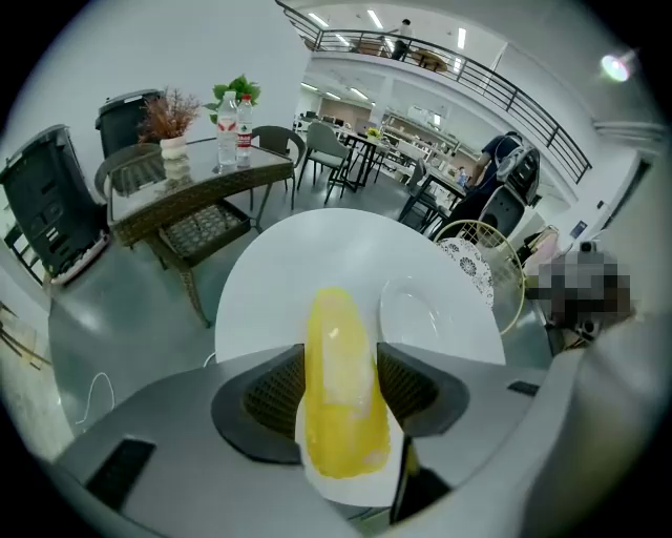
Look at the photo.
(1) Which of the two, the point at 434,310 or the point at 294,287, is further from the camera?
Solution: It would be the point at 434,310.
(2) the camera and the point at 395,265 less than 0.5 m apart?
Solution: yes
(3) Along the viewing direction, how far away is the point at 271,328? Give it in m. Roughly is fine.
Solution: I'd say 0.15 m.
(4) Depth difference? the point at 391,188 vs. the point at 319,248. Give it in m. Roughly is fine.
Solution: The gap is 2.75 m.
